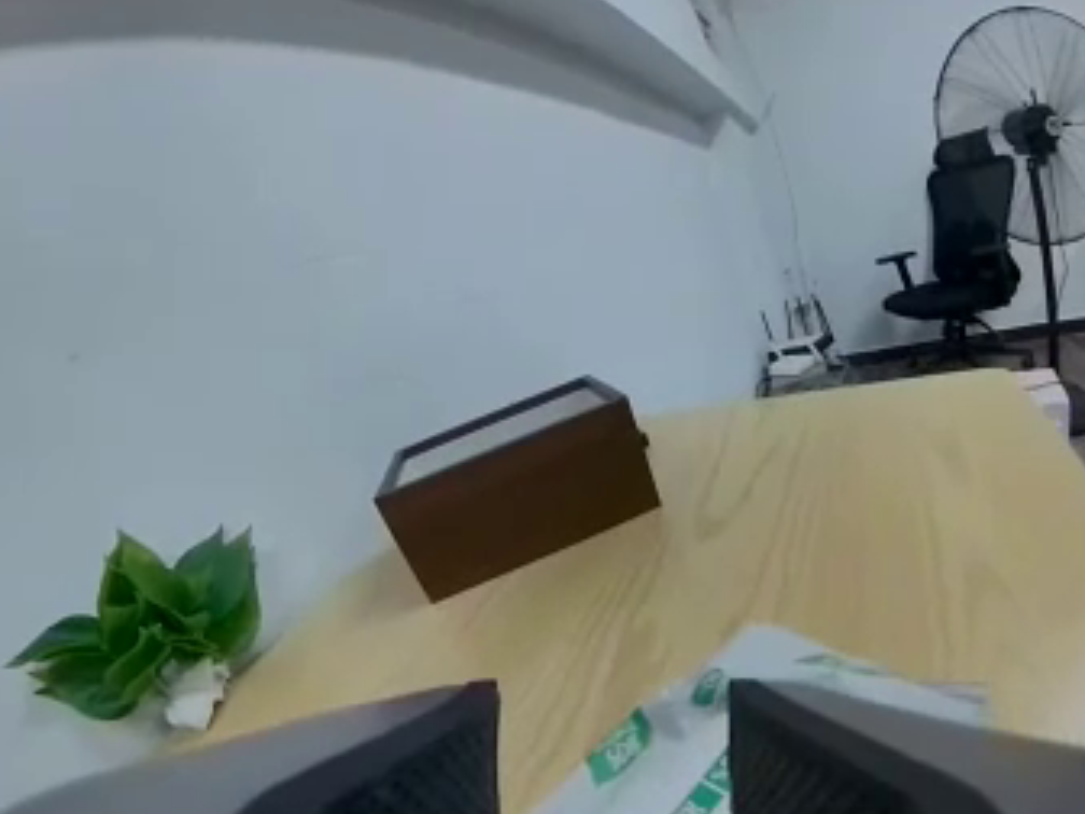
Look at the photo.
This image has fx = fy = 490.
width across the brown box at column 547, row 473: 19.9 cm.
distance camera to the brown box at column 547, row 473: 36.5 cm.
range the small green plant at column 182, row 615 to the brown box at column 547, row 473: 30.7 cm.
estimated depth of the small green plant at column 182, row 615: 28.5 cm.
